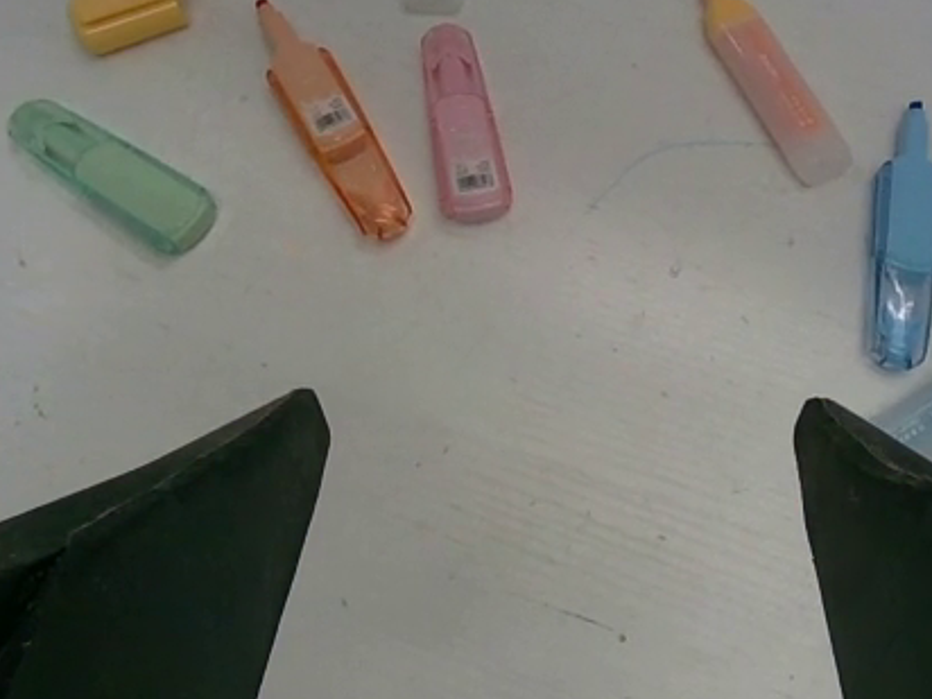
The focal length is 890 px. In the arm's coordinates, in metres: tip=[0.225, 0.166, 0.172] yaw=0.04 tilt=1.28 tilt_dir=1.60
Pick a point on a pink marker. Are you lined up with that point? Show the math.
Pink marker: at (471, 173)
Where the gripper would land if lowered vertically: (548, 550)
Error right in the image: about -0.033 m
Error up in the image: about 0.132 m
Image right, in the arm's axes = (cos(yaw), sin(yaw)) = (cos(0.04), sin(0.04)) = (0.999, 0.040)
Image up, in the arm's axes = (-sin(yaw), cos(yaw)) = (-0.040, 0.999)
Move = error right * image right + error up * image up = -0.033 * (0.999, 0.040) + 0.132 * (-0.040, 0.999) = (-0.038, 0.131) m
New position = tip + move = (0.225, 0.166) + (-0.038, 0.131) = (0.187, 0.297) m
Distance to move = sqrt((-0.038)^2 + 0.131^2) = 0.136 m
Lined up (within 0.02 m)? 0.136 >= 0.02, so no
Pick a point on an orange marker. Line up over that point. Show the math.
Orange marker: at (320, 105)
Where the gripper would land if lowered vertically: (548, 550)
Error right in the image: about -0.091 m
Error up in the image: about 0.158 m
Image right, in the arm's axes = (cos(yaw), sin(yaw)) = (cos(0.04), sin(0.04)) = (0.999, 0.040)
Image up, in the arm's axes = (-sin(yaw), cos(yaw)) = (-0.040, 0.999)
Move = error right * image right + error up * image up = -0.091 * (0.999, 0.040) + 0.158 * (-0.040, 0.999) = (-0.097, 0.154) m
New position = tip + move = (0.225, 0.166) + (-0.097, 0.154) = (0.128, 0.320) m
Distance to move = sqrt((-0.097)^2 + 0.154^2) = 0.182 m
Lined up before moving (within 0.02 m)? 0.182 >= 0.02, so no
